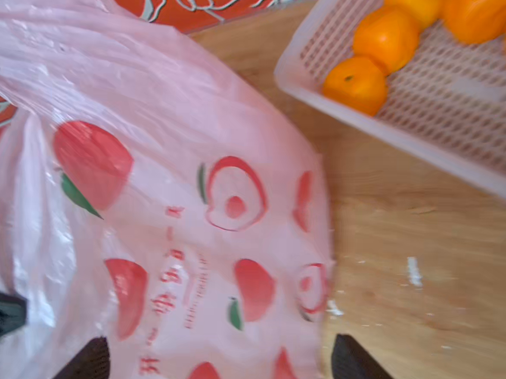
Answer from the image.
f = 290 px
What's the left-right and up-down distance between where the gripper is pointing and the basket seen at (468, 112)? Right by 27.3 centimetres, up by 1.4 centimetres.
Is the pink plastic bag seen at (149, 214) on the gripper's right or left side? Left.
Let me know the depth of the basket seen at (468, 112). Around 32.3 centimetres.
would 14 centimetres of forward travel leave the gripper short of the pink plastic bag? No.
